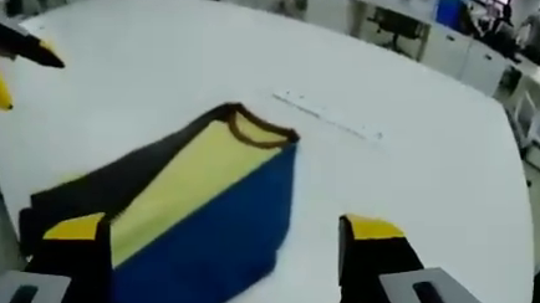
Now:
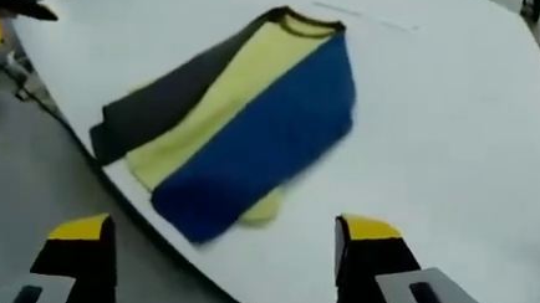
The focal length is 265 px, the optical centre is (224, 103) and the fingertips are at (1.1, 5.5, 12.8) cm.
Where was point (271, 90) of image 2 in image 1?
[204, 209]
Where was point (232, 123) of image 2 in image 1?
[155, 243]
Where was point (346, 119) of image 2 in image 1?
[270, 261]
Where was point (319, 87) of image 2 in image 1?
[253, 213]
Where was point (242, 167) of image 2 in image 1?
[158, 293]
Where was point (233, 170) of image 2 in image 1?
[148, 296]
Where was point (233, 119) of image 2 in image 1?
[157, 239]
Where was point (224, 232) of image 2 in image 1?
out of view
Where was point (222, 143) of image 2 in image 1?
[142, 264]
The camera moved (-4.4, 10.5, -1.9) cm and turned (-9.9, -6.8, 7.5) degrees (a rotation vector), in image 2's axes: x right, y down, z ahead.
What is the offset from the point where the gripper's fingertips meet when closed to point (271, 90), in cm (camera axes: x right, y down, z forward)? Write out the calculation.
In image 1: (204, 209)
Lens distortion: too large to triangulate
Depth by eye ≈ 35.8 cm
Right of the camera ≈ 6.5 cm
Down from the camera ≈ -1.8 cm
From the fingertips = (right, down, depth) - fingertips = (6.5, -1.8, 35.8) - (1.1, 5.5, 12.8) = (5.4, -7.3, 23.0) cm
Between the fingers? no
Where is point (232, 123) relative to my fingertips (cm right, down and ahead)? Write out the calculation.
In image 1: (155, 243)
Lens distortion: too large to triangulate
Depth by eye ≈ 32.4 cm
Right of the camera = (x - centre x) * depth / focal length = (232 - 224) * 32.4 / 265 = 1.0 cm
Down from the camera = (y - centre y) * depth / focal length = (123 - 103) * 32.4 / 265 = 2.4 cm
From the fingertips = (right, down, depth) - fingertips = (1.0, 2.4, 32.4) - (1.1, 5.5, 12.8) = (-0.1, -3.1, 19.6) cm
Between the fingers? no
